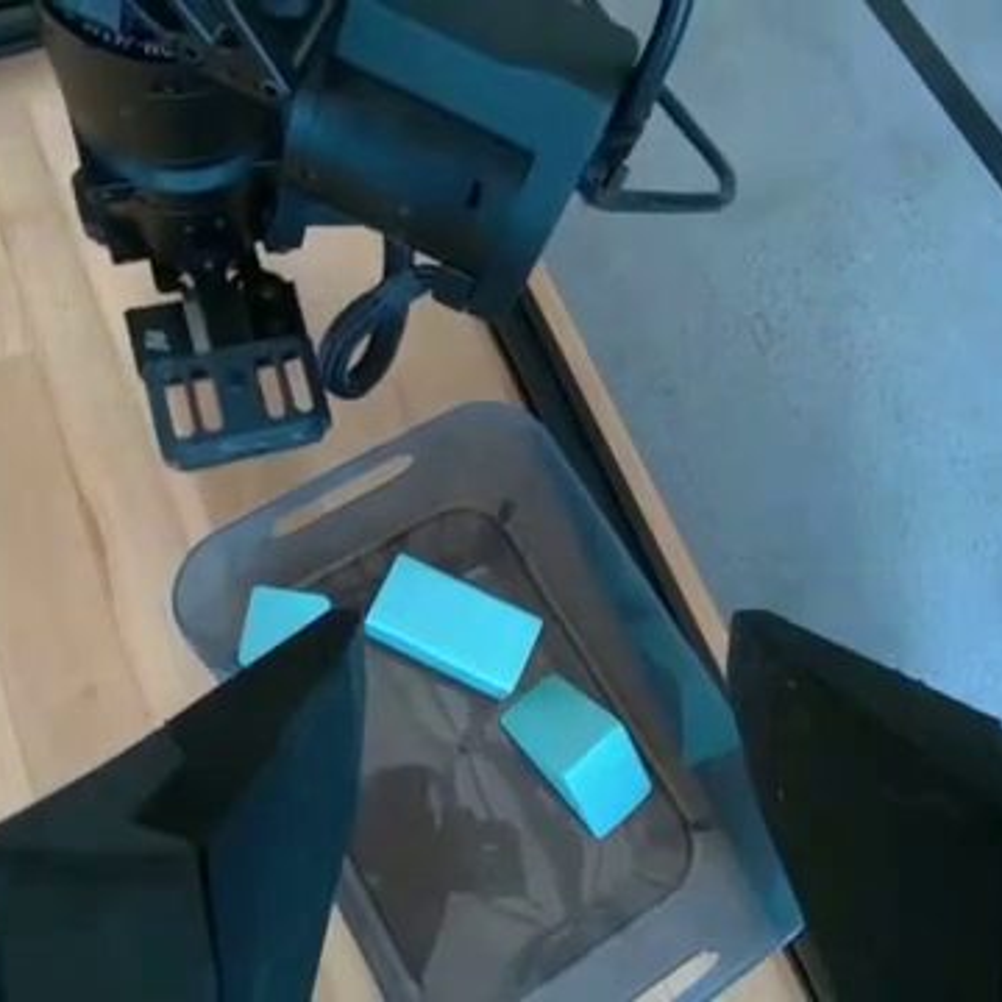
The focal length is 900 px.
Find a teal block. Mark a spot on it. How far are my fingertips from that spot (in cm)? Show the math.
Where the fingertips would meet: pixel (537, 657), depth ≈ 10.9 cm
Teal block: pixel (560, 727), depth ≈ 33.8 cm
Ahead = object depth - fingertip depth = 33.8 - 10.9 = 22.9 cm
Right of the fingertips ≈ 3.1 cm
Down from the fingertips ≈ 6.6 cm
Distance = sqrt(ahead^2 + right^2 + down^2) = sqrt(22.9^2 + 3.1^2 + 6.6^2) = 24.0 cm
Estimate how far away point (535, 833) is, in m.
0.350
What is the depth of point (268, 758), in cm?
7.0
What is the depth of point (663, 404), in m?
1.322
